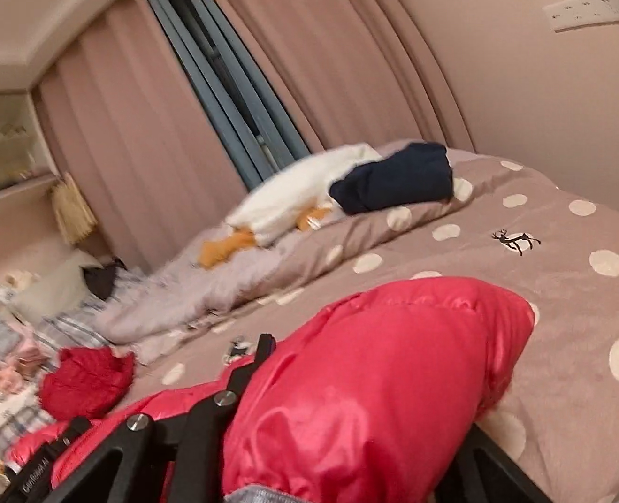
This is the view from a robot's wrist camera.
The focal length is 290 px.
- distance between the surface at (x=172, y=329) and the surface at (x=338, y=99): 46.5 in.
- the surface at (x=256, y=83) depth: 46.8 in.
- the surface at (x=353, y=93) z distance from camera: 48.1 in.
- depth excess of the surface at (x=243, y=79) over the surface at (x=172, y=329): 16.1 in.
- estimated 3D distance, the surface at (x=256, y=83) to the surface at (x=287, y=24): 14.0 in.
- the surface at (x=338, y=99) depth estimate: 48.6 in.
